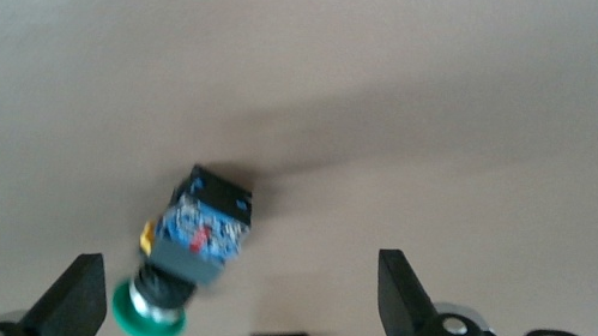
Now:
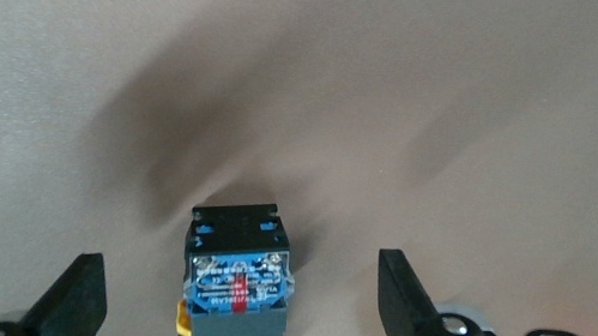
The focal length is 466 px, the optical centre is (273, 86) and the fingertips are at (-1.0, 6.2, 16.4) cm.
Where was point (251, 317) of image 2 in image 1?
[198, 260]
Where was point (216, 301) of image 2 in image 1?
[182, 235]
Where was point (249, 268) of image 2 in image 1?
[217, 225]
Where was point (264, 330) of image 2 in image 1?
[201, 273]
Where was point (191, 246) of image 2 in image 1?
[185, 187]
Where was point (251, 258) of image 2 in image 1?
[221, 219]
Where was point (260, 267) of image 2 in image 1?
[224, 229]
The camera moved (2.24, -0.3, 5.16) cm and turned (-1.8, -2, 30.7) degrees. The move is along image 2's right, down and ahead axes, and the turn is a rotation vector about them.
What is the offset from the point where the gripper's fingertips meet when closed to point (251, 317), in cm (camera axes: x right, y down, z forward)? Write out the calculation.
In image 1: (198, 260)
Lens distortion: small
With the camera's turn undone = (198, 260) rotated by (1.8, 2, -30.7) degrees = (309, 253)
Shift in y = 253 - 317 = -64 px
Pixels from centre = 253 - 86 = 167 px
Depth = (focal length * move down - pixels from centre * move ahead) / shift = (466 * (-0.3) - 167 * 5.16) / (-64) = (-139.8 - 861.72) / (-64) = -1001.52 / (-64) = 15.6 cm
Right of the camera = (x - centre x) * depth / focal length = (251 - 273) * 15.6 / 466 = -0.7 cm
Down from the camera = (y - centre y) * depth / focal length = (317 - 86) * 15.6 / 466 = 7.7 cm
From the fingertips = (right, down, depth) - fingertips = (-0.7, 7.7, 15.6) - (-1.0, 6.2, 16.4) = (0.3, 1.5, -0.8) cm
Between the fingers? maybe
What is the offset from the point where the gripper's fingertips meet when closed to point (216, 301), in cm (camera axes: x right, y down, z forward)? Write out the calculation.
In image 1: (182, 235)
Lens distortion: small
With the camera's turn undone = (182, 235) rotated by (1.8, 2, -30.7) degrees = (282, 240)
Shift in x = 282 - 216 = 66 px
Pixels from centre = 282 - 273 = 9 px
Depth = (focal length * move right - pixels from centre * move ahead) / shift = (466 * 2.24 - 9 * 5.16) / 66 = (1043.84 - 46.44) / 66 = 997.4 / 66 = 15.1 cm
Right of the camera = (x - centre x) * depth / focal length = (216 - 273) * 15.1 / 466 = -1.8 cm
Down from the camera = (y - centre y) * depth / focal length = (301 - 86) * 15.1 / 466 = 7.0 cm
From the fingertips = (right, down, depth) - fingertips = (-1.8, 7.0, 15.1) - (-1.0, 6.2, 16.4) = (-0.8, 0.8, -1.3) cm
Between the fingers? yes
